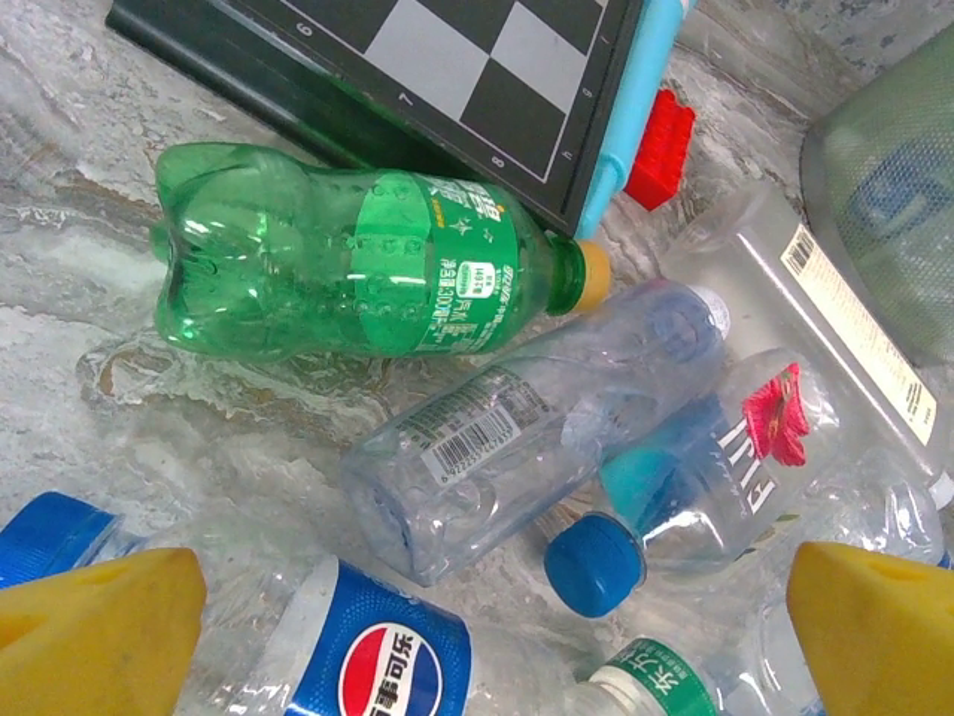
Along the image's vertical axis, the blue cap at x=594, y=566 is displaced from the green plastic bottle in this direction: down.
From the camera's view, relative to the green plastic bottle, the blue cap at x=594, y=566 is on the right.
